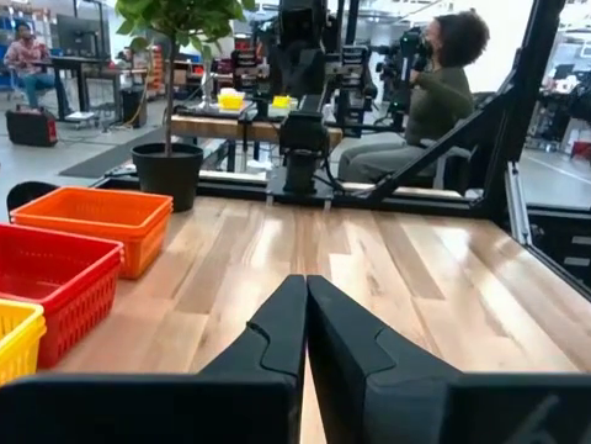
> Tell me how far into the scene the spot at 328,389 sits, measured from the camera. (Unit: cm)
8.0 cm
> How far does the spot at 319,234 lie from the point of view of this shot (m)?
0.643 m
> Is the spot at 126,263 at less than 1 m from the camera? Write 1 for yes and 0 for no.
1
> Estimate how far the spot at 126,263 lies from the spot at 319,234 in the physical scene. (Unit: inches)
12.0 in
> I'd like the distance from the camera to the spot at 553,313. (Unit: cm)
47.7 cm
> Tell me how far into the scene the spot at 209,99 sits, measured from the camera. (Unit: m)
2.052 m
